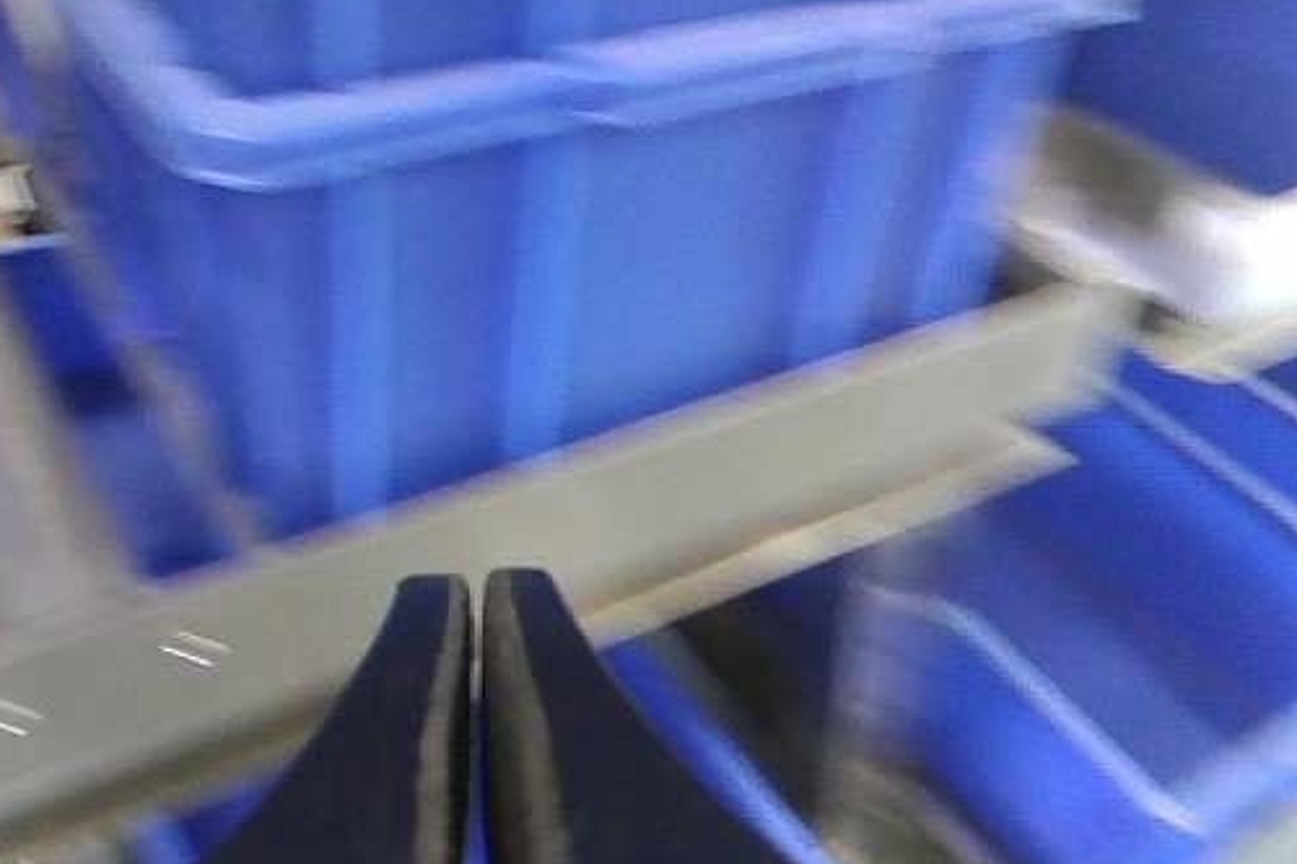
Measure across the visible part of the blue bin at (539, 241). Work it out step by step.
Physical span ≈ 39.0 cm
Edges: (99, 237), (991, 247)
Span in the image = sqrt((991 - 99)^2 + (247 - 237)^2) = 892 px
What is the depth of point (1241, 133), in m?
0.628
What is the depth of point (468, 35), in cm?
38.7
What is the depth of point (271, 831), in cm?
7.5
